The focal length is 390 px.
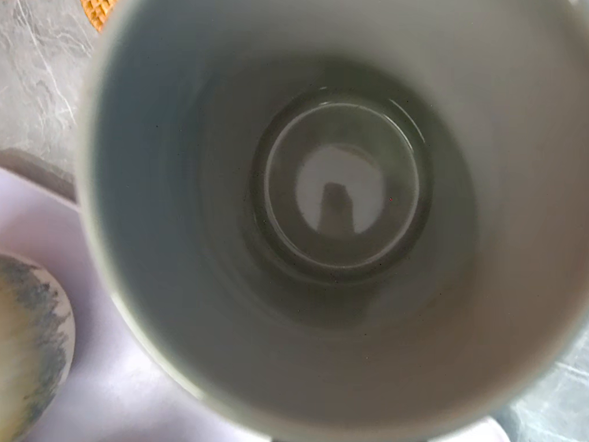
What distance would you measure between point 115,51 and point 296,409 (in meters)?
0.053

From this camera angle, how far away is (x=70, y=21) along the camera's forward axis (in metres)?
0.263

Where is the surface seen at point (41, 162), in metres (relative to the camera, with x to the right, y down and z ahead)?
(-0.157, -0.037, 0.270)

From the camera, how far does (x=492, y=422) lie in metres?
0.228

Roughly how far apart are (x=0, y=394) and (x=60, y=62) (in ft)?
0.587

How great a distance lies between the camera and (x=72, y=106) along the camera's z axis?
0.870 feet

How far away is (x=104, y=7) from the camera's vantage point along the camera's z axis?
0.253 meters

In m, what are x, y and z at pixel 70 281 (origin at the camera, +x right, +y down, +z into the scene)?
(-0.134, 0.032, 0.268)

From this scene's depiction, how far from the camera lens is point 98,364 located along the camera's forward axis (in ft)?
0.881

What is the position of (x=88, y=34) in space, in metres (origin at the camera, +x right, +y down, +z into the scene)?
(-0.132, -0.114, 0.261)

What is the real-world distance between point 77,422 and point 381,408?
0.267m

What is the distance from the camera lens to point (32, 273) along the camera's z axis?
0.229m

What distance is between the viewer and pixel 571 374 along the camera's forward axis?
23.4 cm

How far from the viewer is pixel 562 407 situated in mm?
236

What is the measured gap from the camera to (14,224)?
0.270 m

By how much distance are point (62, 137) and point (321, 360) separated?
25.1 centimetres

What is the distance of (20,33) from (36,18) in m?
0.014

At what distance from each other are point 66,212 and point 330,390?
247 millimetres
